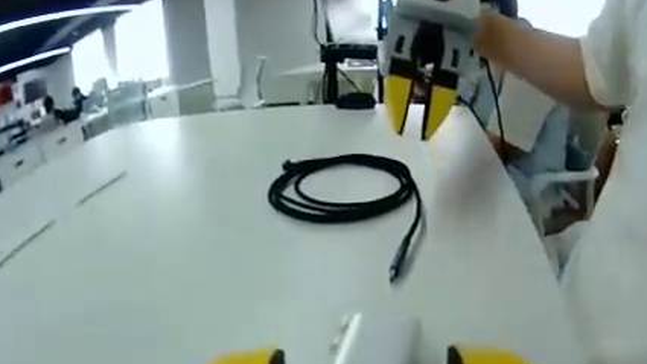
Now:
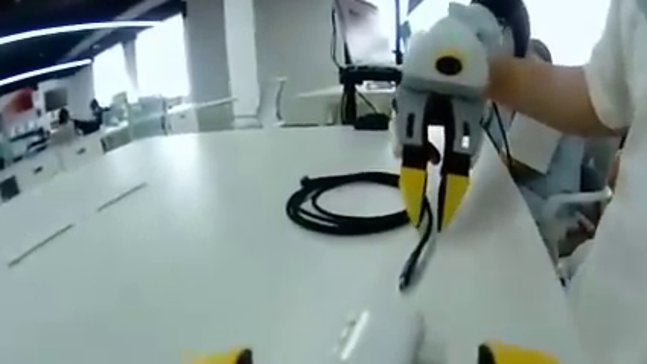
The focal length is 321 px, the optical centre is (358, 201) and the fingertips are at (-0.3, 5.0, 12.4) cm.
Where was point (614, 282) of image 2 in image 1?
[615, 265]
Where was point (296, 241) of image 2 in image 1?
[280, 231]
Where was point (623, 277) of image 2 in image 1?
[624, 260]
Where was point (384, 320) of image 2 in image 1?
[376, 318]
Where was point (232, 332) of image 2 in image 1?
[220, 334]
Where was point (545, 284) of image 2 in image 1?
[535, 272]
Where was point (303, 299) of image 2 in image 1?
[291, 295]
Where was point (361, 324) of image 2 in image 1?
[353, 327]
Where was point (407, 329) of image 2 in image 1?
[402, 331]
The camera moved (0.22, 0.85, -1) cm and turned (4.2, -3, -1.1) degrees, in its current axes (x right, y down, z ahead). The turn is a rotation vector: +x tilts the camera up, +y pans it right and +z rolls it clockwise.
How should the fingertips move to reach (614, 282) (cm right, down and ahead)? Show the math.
Same point in image 1: (615, 265)
Lens distortion: too large to triangulate
Estimated depth ~ 16.5 cm
Right of the camera ~ 17.7 cm
Down from the camera ~ 5.6 cm
From the fingertips = (right, down, depth) - fingertips = (17.7, 5.6, 16.5) - (-0.3, 5.0, 12.4) = (18.0, 0.6, 4.1) cm
If I closed now, would that point be between the fingertips? no
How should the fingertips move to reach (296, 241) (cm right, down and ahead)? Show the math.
Same point in image 1: (280, 231)
Lens distortion: small
Corrected for the turn = (280, 231) rotated by (-4.2, 3, 1.1) degrees = (296, 253)
Disparity in y = 253 - 241 = 12 px
Pixels from centre = 253 - 201 = 52 px
Depth = (focal length * move down - pixels from centre * move ahead) / disparity = (321 * 0.85 - 52 * (-1)) / 12 = (272.85 - (-52)) / 12 = 324.85 / 12 = 27.1 cm
Right of the camera ~ -5.4 cm
Down from the camera ~ 3.4 cm
From the fingertips = (right, down, depth) - fingertips = (-5.4, 3.4, 27.1) - (-0.3, 5.0, 12.4) = (-5.1, -1.6, 14.7) cm
If I closed now, would that point be between the fingertips? no
